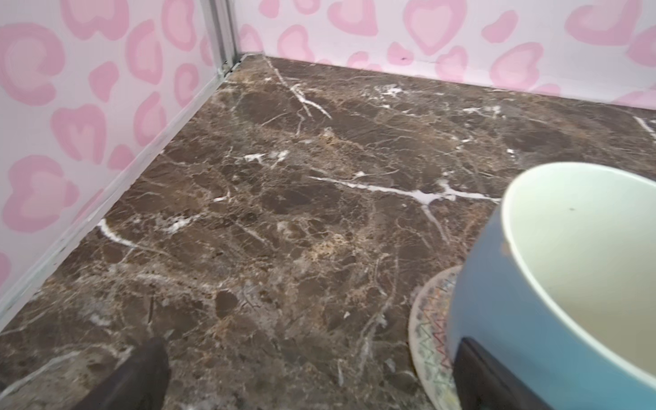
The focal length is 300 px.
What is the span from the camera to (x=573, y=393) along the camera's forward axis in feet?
0.331

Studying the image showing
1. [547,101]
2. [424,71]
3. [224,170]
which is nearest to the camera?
[224,170]

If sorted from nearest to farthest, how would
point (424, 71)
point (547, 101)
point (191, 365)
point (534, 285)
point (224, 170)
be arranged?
point (534, 285), point (191, 365), point (224, 170), point (547, 101), point (424, 71)

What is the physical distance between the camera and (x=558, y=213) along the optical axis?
0.143m

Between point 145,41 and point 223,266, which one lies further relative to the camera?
point 145,41

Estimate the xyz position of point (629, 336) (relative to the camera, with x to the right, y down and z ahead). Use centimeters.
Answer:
(12.7, 5.1, 14.1)

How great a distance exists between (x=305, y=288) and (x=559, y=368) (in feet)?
0.469

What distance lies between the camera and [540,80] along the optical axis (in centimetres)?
39.9

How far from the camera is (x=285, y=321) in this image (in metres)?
0.199

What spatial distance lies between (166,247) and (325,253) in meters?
0.122

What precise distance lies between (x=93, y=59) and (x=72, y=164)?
0.097 meters

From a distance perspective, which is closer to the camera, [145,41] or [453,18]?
[145,41]

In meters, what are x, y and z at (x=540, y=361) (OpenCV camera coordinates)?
(0.067, 0.046, 0.104)

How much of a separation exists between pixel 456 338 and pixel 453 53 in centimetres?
36.5

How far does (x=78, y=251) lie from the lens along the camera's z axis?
0.725ft

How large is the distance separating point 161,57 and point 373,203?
31.0cm

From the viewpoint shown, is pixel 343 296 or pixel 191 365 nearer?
pixel 191 365

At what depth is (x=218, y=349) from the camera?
0.615 feet

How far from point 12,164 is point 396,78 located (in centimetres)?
40.2

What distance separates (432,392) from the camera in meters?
0.174

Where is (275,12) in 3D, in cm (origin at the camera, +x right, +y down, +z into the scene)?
(-7.6, -25.8, 41.1)

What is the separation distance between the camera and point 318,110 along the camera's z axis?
34.4 centimetres

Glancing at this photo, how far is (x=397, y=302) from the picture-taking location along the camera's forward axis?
0.210m
